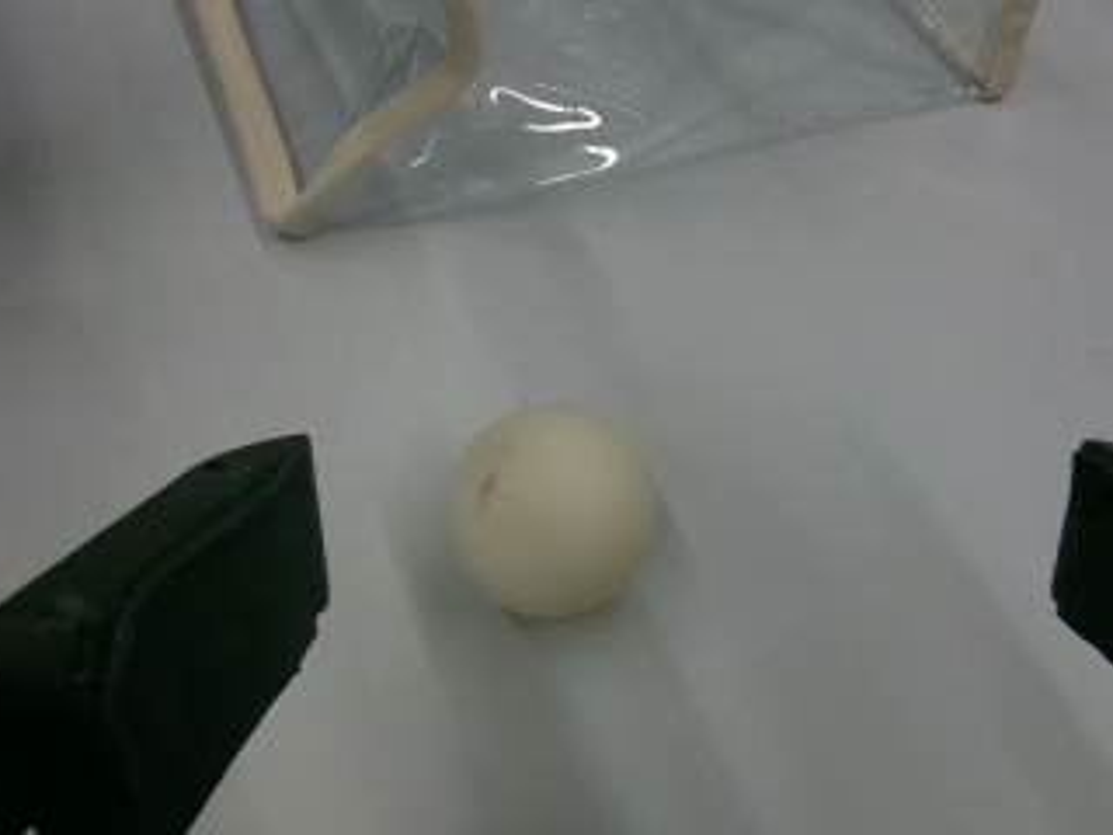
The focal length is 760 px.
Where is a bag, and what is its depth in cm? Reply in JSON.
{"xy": [419, 109], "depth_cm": 17.6}
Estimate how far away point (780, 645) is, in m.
0.156
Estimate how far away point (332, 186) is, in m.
0.184
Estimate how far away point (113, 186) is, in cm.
19.9
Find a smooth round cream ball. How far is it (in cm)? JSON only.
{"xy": [551, 481], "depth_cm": 12.7}
